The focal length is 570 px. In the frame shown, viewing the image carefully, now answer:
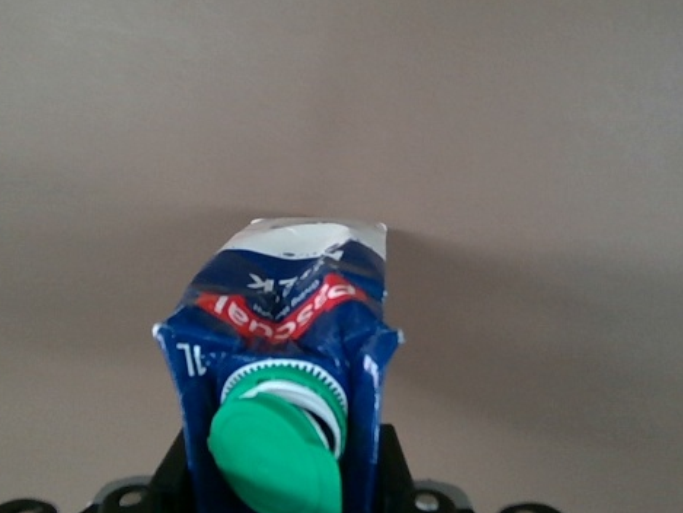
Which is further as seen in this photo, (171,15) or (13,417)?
(13,417)

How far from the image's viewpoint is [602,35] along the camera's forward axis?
326 millimetres

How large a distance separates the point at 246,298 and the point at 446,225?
222 millimetres

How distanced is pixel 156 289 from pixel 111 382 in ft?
0.25

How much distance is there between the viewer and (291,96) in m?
0.34

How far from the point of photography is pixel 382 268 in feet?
0.63

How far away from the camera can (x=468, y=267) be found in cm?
35.9

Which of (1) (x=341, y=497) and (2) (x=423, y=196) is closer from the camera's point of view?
(1) (x=341, y=497)

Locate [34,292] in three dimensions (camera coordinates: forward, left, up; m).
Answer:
(0.377, 0.209, -0.024)

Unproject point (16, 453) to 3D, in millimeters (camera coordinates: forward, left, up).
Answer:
(405, 237, -144)

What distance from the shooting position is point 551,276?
1.175ft

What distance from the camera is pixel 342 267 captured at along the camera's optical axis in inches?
6.62

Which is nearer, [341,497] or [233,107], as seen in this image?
[341,497]

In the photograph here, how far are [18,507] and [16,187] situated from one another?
30.7 centimetres

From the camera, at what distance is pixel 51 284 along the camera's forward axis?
1.231 feet

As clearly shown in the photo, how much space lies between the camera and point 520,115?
0.34 meters

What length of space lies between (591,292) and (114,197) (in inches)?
12.26

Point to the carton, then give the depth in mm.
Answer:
(286,335), 143 mm
